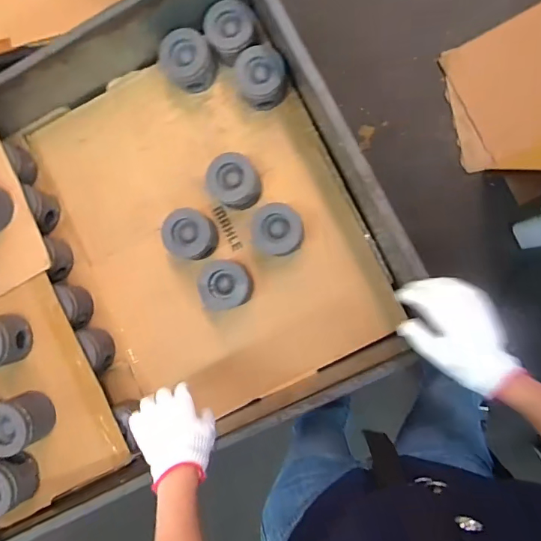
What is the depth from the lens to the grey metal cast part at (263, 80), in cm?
82.6
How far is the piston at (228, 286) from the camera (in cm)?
83.1
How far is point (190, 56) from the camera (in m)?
0.799
